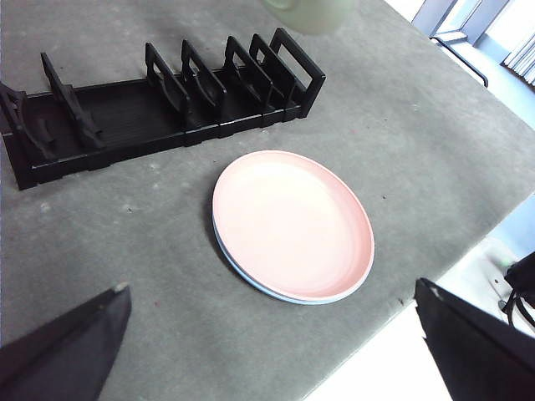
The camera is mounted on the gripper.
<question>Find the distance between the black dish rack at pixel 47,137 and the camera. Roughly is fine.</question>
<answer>Close to 420 mm.</answer>
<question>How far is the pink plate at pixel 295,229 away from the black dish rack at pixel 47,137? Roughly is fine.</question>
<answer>About 298 mm.</answer>
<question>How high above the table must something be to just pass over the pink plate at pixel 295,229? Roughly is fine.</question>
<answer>It reaches 32 mm.</answer>
